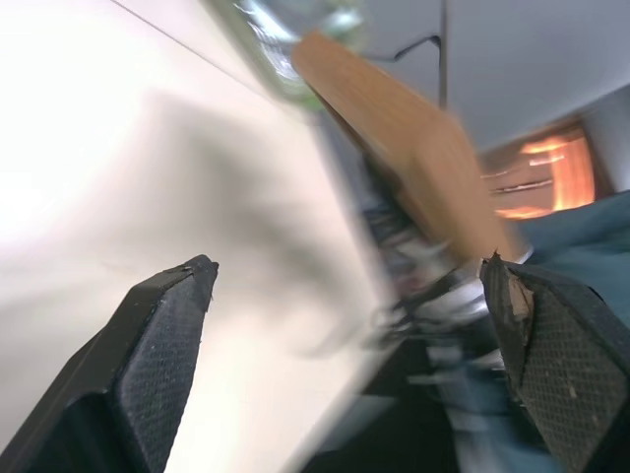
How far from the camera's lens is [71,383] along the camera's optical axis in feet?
0.19

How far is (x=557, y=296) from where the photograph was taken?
7.3cm

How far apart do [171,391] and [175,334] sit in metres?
0.01

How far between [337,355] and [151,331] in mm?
323

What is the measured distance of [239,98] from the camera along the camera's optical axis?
16.60 inches

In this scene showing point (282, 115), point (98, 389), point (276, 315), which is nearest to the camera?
point (98, 389)

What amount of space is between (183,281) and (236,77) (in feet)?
1.32

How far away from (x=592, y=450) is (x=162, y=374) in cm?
7.5

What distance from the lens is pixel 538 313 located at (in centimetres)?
7.7

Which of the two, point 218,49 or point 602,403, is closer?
point 602,403

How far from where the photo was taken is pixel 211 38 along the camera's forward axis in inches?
16.33

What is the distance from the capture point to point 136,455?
0.06m

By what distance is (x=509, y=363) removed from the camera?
0.285 feet

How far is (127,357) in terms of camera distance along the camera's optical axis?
61 millimetres

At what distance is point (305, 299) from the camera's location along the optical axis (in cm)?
36.7

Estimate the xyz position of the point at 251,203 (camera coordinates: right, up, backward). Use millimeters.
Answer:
(-59, 32, -362)

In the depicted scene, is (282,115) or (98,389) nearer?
(98,389)

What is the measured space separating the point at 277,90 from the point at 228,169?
18.5 centimetres

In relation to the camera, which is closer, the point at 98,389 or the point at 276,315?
the point at 98,389

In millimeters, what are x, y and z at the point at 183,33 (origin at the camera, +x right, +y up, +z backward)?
(-128, 200, -374)

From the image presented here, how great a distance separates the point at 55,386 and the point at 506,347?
8.9cm

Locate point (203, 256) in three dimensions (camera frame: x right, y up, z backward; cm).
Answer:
(-3.0, -0.5, -10.4)

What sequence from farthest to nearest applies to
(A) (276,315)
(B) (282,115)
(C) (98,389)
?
(B) (282,115) > (A) (276,315) > (C) (98,389)
